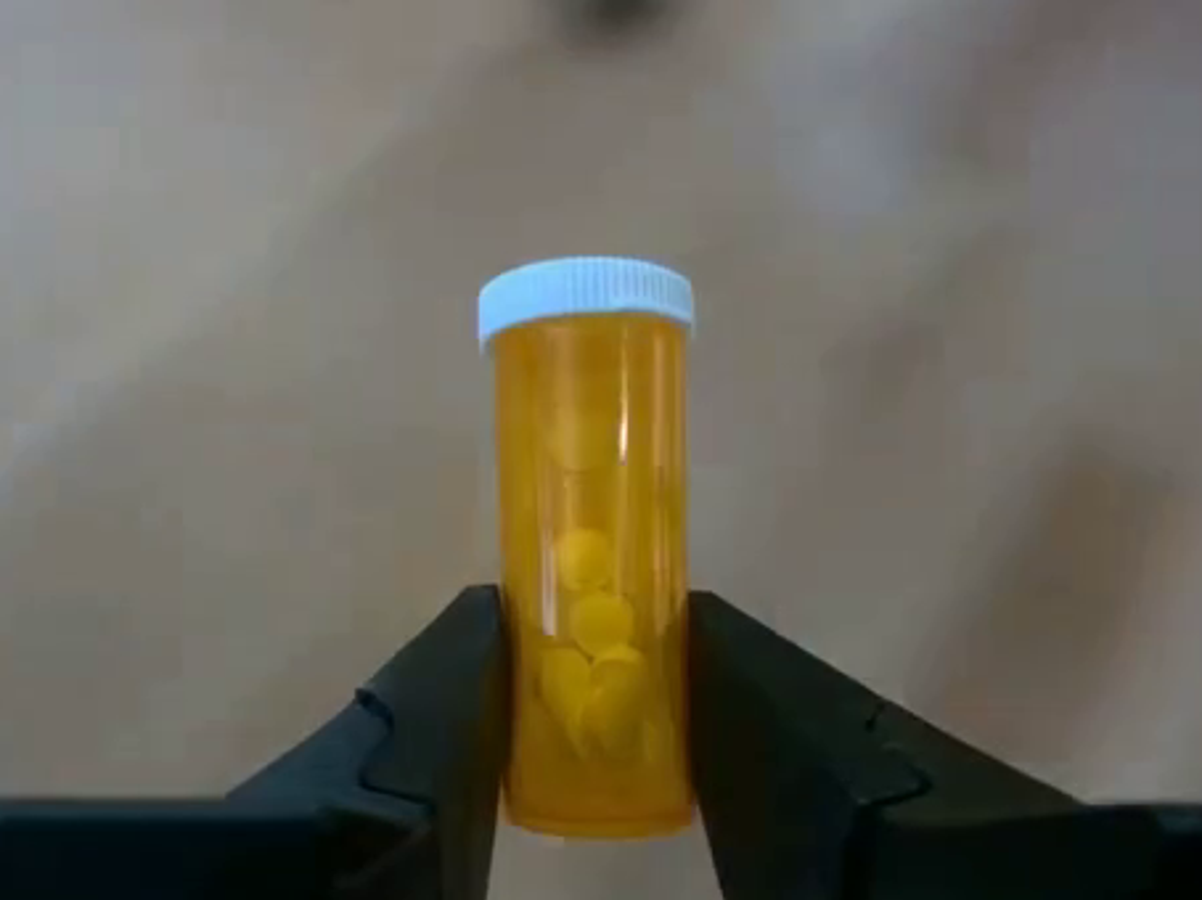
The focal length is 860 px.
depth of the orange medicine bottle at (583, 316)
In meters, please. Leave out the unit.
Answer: 0.094
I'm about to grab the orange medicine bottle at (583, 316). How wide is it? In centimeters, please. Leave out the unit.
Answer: 2.1
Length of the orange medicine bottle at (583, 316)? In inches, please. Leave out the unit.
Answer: 2.5
